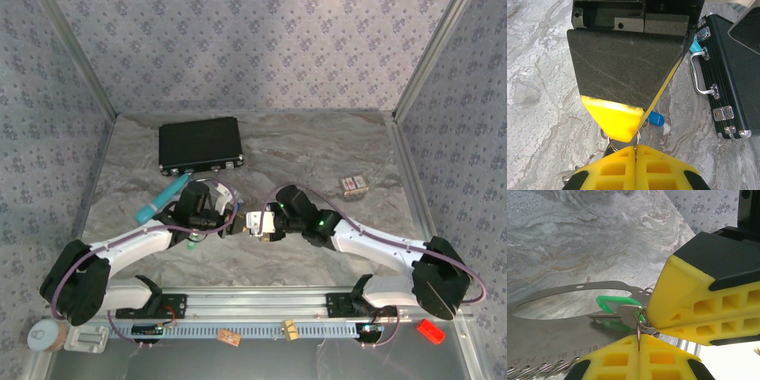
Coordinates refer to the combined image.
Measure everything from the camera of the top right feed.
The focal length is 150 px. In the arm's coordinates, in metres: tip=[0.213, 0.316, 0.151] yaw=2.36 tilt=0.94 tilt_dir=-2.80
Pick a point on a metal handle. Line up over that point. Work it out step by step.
Metal handle: pixel (695, 75)
Going straight down, the gripper lands at: (583, 155)
Gap right in the image ≈ 0.228 m
Gap up in the image ≈ 0.168 m
Image right, in the arm's axes = (cos(yaw), sin(yaw)) = (cos(2.36), sin(2.36)) = (-0.710, 0.704)
Image up, in the arm's axes = (-sin(yaw), cos(yaw)) = (-0.704, -0.710)
Move = gap right * image right + gap up * image up = 0.228 * (-0.710, 0.704) + 0.168 * (-0.704, -0.710) = (-0.280, 0.041) m
New position = tip + move = (0.213, 0.316) + (-0.280, 0.041) = (-0.067, 0.357) m
Length of the move = sqrt((-0.280)^2 + 0.041^2) = 0.283 m
Lined up already (within 0.02 m)? 0.283 >= 0.02, so no
